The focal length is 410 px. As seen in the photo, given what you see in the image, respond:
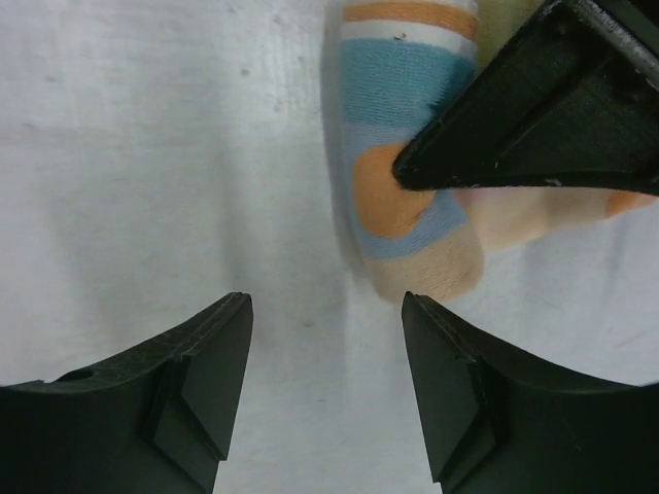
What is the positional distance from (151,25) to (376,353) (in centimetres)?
19.9

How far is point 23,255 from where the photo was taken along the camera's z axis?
178 millimetres

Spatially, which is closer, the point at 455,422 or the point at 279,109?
the point at 455,422

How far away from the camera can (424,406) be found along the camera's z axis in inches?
4.80

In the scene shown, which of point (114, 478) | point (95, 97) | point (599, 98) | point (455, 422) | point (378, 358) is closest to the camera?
point (114, 478)

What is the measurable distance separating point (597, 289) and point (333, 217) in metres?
0.191

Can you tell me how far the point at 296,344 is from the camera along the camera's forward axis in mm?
226

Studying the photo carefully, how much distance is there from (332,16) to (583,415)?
0.581ft

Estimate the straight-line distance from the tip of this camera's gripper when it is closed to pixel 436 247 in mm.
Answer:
54

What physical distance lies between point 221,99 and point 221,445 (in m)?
0.136

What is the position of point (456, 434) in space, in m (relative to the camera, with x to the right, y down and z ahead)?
(0.029, 0.043, 0.092)

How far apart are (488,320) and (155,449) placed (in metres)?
0.224

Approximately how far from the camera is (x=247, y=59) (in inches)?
6.81

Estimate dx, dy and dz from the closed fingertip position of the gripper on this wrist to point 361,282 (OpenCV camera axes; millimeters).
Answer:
(22, 1, 74)

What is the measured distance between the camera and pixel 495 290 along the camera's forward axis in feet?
0.807

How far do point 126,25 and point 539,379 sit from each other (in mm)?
184

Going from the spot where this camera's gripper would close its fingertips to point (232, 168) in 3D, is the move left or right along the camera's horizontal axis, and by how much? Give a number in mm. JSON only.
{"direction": "left", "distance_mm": 41}

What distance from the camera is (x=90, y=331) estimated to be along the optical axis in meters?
0.197

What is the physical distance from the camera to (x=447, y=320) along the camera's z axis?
0.110 m

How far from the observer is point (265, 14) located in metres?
0.169

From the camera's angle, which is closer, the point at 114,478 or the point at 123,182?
the point at 114,478

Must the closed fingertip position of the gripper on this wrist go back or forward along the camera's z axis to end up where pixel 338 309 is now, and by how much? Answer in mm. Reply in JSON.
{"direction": "forward", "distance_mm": 76}

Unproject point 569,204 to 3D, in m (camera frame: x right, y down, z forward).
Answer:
(0.135, -0.023, 0.224)

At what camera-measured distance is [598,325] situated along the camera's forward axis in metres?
0.277

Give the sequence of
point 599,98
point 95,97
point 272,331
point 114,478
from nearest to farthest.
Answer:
point 114,478
point 599,98
point 95,97
point 272,331

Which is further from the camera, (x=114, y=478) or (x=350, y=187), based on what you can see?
(x=350, y=187)

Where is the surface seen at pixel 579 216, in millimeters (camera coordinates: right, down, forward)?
(144, -17, 230)
